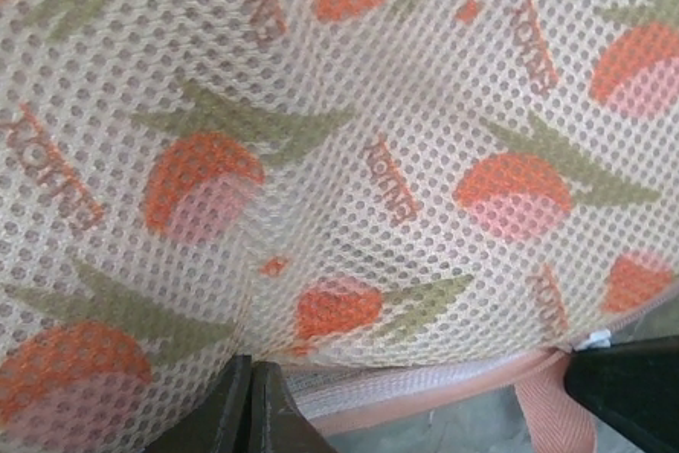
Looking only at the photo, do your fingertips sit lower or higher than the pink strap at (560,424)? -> higher
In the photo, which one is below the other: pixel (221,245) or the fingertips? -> the fingertips
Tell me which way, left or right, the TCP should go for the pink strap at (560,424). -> right
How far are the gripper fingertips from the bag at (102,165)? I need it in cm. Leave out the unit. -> 6.6
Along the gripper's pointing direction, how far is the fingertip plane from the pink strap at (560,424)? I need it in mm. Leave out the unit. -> 7
